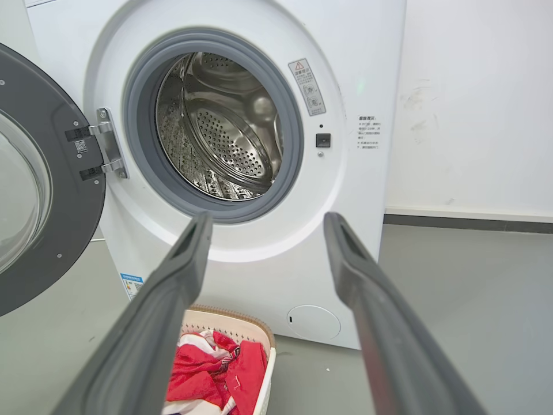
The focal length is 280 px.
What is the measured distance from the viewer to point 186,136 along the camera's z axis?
90.3 centimetres

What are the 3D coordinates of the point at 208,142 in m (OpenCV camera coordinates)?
(-0.222, -0.214, 0.912)

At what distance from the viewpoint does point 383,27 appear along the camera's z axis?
346mm

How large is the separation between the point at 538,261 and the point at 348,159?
0.86m

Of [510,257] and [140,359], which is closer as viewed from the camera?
[140,359]

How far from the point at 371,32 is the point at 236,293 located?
21.07 inches

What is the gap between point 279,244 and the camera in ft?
1.81

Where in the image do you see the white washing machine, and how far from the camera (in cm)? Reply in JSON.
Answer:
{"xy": [352, 86], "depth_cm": 38.4}

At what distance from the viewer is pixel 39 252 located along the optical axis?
0.48 m

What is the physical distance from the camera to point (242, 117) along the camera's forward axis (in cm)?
85.1

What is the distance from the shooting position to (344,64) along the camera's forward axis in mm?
374

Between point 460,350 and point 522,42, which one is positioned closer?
point 460,350

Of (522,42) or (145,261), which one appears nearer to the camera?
(145,261)

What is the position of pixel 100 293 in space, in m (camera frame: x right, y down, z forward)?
(-0.559, 0.271, 0.869)

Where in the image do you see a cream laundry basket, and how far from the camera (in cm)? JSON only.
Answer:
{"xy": [253, 323], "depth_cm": 55.9}

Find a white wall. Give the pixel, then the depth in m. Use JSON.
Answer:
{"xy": [501, 86], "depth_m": 0.836}

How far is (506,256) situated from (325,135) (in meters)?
0.84

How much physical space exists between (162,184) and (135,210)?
96 mm

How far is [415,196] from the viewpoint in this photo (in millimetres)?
1042

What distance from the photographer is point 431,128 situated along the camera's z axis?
36.71 inches
